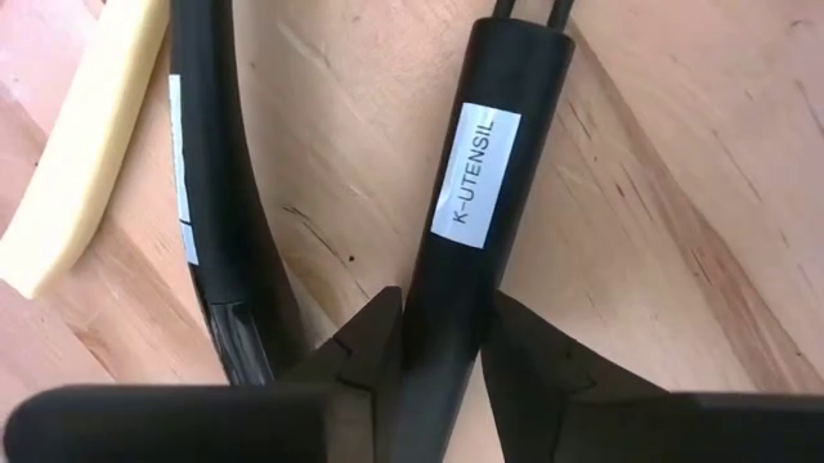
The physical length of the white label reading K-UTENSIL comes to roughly 1.1 inches.
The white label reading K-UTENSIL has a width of 0.4 inches.
